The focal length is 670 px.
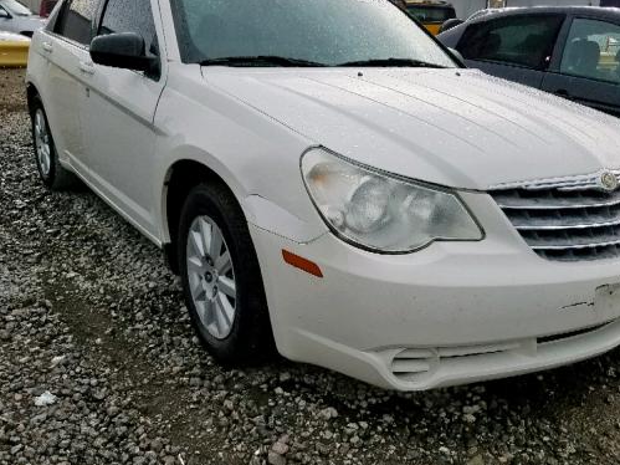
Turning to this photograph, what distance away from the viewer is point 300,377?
268cm

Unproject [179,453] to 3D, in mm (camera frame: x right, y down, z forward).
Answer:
(-438, 741, 2260)

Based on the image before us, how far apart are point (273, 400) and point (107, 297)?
1274 millimetres

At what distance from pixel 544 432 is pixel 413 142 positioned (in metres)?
1.15

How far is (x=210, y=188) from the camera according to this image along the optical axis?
2572mm

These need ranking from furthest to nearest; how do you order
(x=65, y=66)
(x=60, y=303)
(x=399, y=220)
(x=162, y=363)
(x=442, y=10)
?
(x=442, y=10) > (x=65, y=66) > (x=60, y=303) > (x=162, y=363) > (x=399, y=220)

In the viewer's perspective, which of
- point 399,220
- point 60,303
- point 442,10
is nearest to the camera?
point 399,220

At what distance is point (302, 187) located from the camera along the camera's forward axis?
84.5 inches

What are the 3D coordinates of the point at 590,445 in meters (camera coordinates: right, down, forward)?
(0.99, 0.75, 2.33)

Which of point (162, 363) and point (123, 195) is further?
point (123, 195)

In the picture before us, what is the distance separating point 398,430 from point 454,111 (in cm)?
121

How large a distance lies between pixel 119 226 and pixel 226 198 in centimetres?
208

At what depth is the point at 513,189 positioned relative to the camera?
216 cm

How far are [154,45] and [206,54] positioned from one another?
332 millimetres

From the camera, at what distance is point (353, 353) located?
2.16 meters

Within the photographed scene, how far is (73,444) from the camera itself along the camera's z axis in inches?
89.7

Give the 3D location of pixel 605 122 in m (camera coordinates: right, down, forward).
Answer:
(1.29, -0.48, 2.90)

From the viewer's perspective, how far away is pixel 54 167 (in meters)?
4.81

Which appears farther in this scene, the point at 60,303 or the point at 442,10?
the point at 442,10

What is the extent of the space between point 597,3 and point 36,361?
958 inches

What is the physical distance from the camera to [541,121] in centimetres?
259

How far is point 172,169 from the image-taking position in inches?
112

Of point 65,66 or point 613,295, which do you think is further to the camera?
point 65,66
